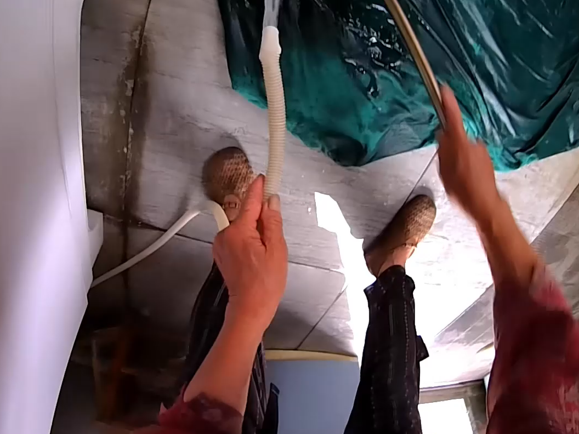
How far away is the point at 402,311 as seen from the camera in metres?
0.628

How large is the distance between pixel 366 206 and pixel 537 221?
53.3cm

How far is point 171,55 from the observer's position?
0.492m

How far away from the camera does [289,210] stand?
27.91 inches

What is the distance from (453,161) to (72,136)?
0.528 meters

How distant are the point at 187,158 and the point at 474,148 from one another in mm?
495

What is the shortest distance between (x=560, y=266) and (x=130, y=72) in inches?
56.44

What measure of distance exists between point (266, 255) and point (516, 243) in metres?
0.246

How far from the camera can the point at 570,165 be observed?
632mm

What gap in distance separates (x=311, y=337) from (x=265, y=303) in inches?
32.43

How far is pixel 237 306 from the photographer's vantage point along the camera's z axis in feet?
0.992

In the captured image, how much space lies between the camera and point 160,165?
632 mm

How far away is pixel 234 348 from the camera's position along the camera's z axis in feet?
0.967

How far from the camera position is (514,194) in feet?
2.275

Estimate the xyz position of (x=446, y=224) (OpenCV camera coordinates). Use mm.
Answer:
(376, 27, 748)

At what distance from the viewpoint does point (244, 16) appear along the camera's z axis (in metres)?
0.435

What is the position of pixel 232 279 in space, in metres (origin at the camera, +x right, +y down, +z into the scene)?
(-0.054, 0.060, 0.311)

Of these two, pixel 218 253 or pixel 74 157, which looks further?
pixel 74 157

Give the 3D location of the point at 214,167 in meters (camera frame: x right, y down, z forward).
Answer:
(-0.138, -0.090, 0.606)
